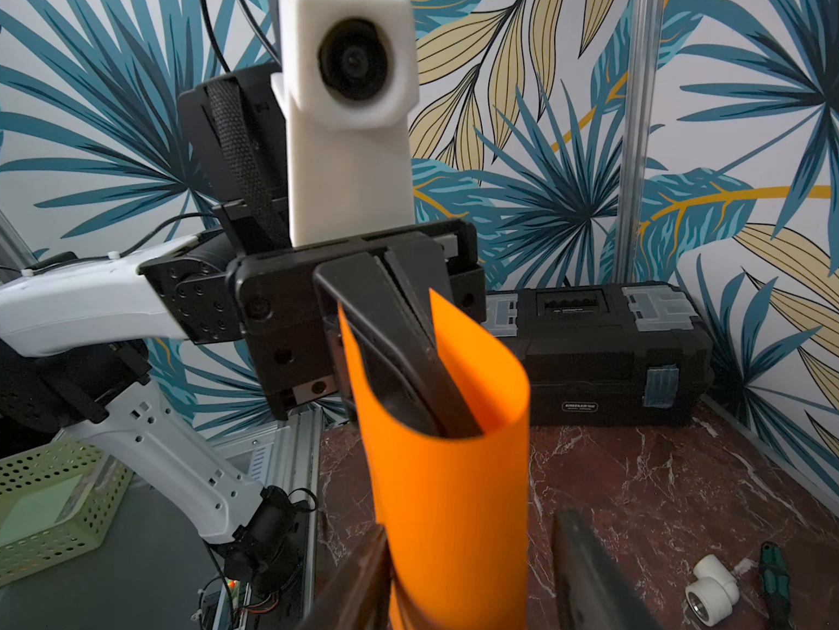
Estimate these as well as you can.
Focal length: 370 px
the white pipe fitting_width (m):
0.060
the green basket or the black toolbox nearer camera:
black toolbox
